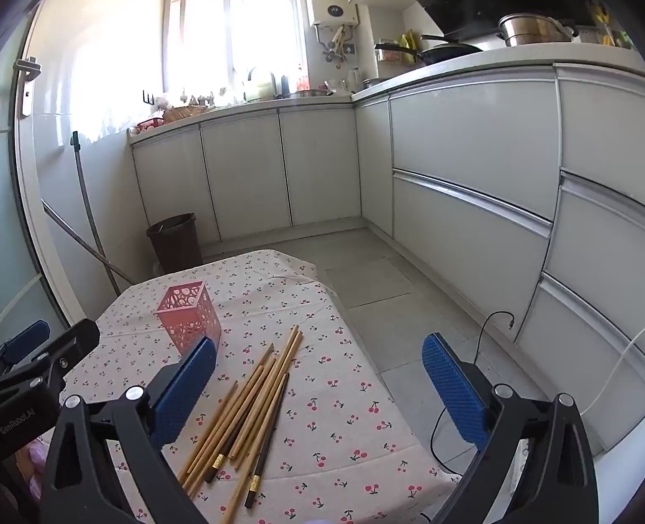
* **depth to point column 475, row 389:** 2.7 in
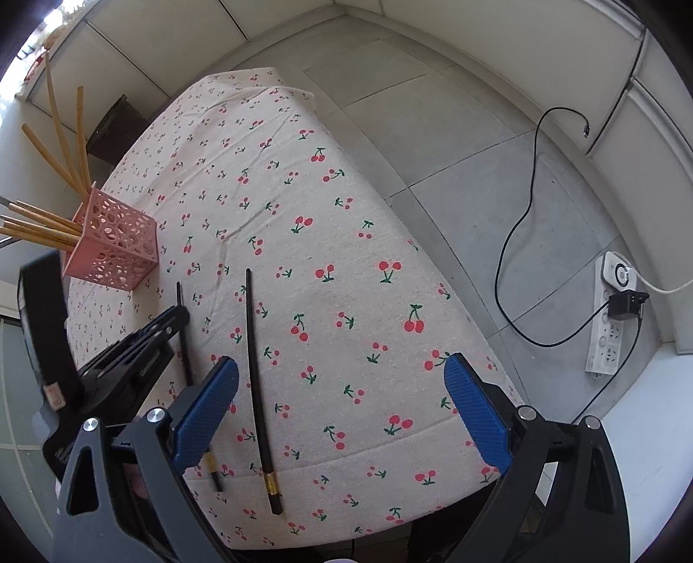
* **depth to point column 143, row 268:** 9.3 in
